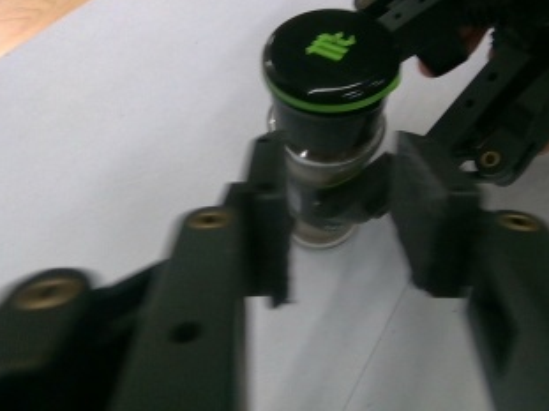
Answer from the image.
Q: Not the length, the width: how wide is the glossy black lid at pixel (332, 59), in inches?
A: 1.5 in
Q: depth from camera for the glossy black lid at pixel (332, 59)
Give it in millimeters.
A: 108 mm
